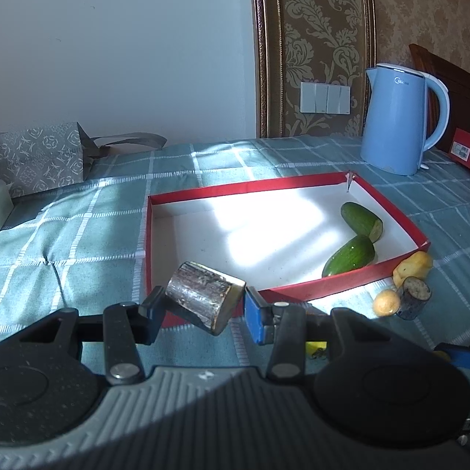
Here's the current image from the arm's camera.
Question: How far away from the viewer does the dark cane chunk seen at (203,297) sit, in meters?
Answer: 0.131 meters

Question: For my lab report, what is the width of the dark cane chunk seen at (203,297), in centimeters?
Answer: 3.7 centimeters

